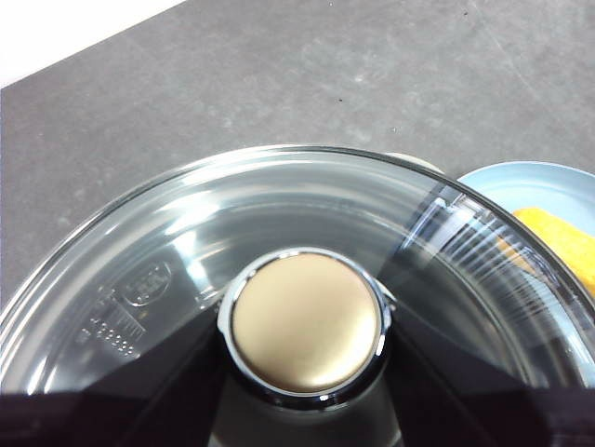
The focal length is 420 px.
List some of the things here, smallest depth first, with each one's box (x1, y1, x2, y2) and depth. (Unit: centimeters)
beige round object: [231, 253, 380, 393], 9.6 cm
yellow food item: [513, 208, 595, 296], 30.6 cm
light blue plate: [459, 161, 595, 236], 36.6 cm

